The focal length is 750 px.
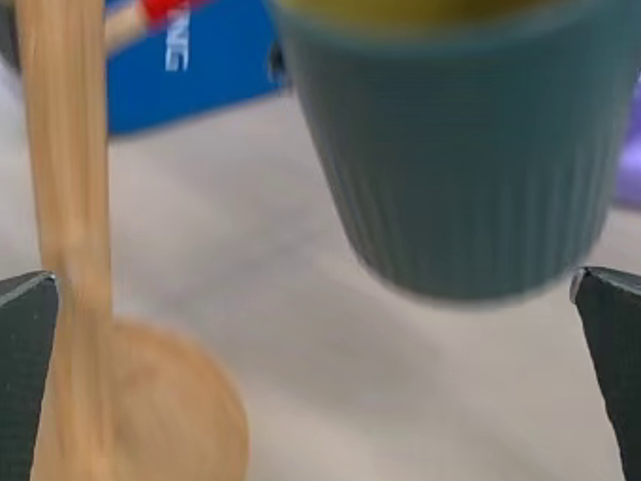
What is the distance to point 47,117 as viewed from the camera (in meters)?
0.19

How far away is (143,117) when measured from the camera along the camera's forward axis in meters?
0.47

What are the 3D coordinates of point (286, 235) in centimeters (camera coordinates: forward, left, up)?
(40.3, 1.9, 0.2)

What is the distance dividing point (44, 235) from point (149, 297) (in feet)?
0.47

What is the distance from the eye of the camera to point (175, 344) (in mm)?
315

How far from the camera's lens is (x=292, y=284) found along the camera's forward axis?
0.37 metres

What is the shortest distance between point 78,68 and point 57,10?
0.02m

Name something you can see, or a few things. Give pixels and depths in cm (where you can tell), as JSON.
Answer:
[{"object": "post", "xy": [55, 79], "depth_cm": 18.6}, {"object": "mug", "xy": [469, 117]}]

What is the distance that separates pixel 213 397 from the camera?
0.30 metres

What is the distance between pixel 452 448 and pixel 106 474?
5.26 inches

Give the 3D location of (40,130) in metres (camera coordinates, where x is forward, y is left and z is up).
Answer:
(0.195, 0.076, 0.030)

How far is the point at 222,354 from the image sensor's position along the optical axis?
0.32m

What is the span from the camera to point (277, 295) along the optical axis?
361mm

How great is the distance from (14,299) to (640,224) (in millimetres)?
435

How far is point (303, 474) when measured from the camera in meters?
0.28
